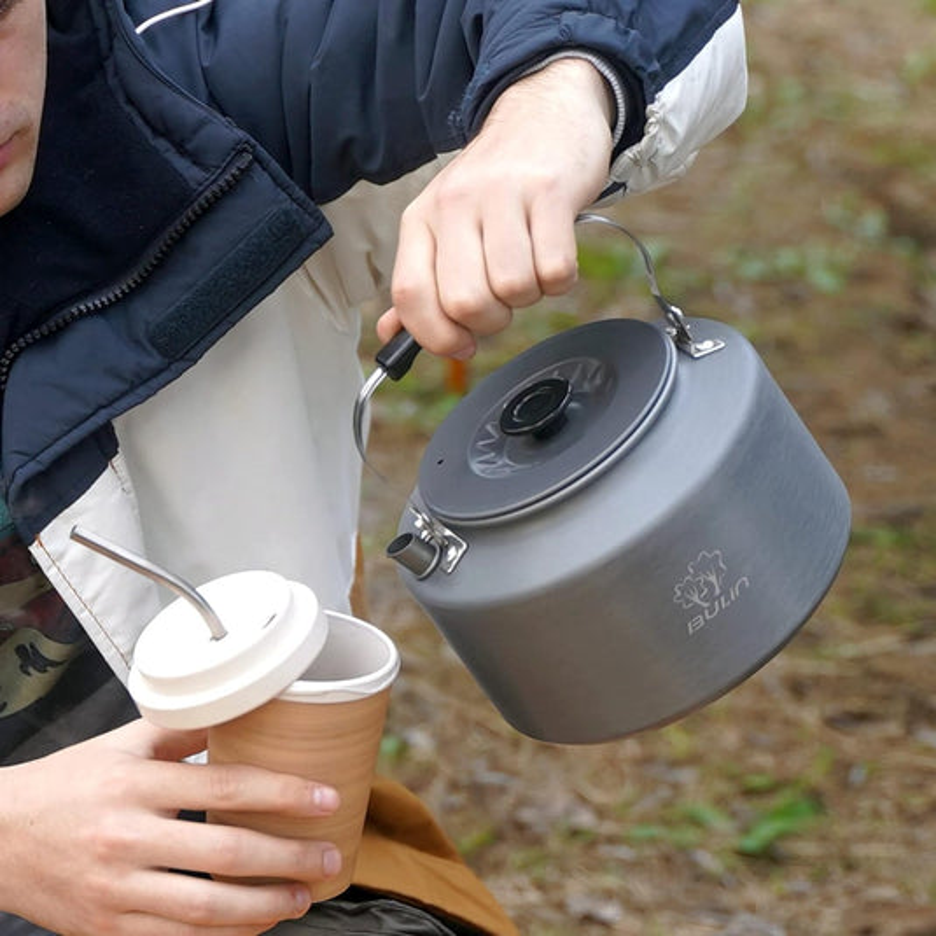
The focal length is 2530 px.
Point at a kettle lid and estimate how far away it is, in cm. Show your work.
Position in the image: (548, 420)
Opposite edges: (424, 502), (670, 340)
Size in the image = √((670 - 424)² + (502 - 340)²) = 295 px
Real size ≈ 13.5 cm
Distance from the camera = focal length · real size / size in the image = 2530 · 13.5 / 295 = 115.8 cm
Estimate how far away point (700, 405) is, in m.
1.122
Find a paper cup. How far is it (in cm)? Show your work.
Position in the image: (321, 737)
Opposite edges: (314, 898), (356, 618)
Size in the image = √((356 - 314)² + (898 - 618)²) = 283 px
Real size ≈ 11.8 cm
Distance from the camera = focal length · real size / size in the image = 2530 · 11.8 / 283 = 105.5 cm
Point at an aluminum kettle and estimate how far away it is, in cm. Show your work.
Position in the image: (623, 525)
Opposite edges: (461, 651), (786, 399)
Size in the image = √((786 - 461)² + (651 - 399)²) = 411 px
Real size ≈ 18.2 cm
Distance from the camera = focal length · real size / size in the image = 2530 · 18.2 / 411 = 112.0 cm
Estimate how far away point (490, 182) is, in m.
1.052
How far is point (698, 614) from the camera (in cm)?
110.7
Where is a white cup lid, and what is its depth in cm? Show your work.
Position in the image: (230, 660)
Opposite edges: (133, 698), (317, 602)
Size in the image = √((317 - 133)² + (698 - 602)²) = 208 px
Real size ≈ 8.3 cm
Distance from the camera = focal length · real size / size in the image = 2530 · 8.3 / 208 = 101.0 cm
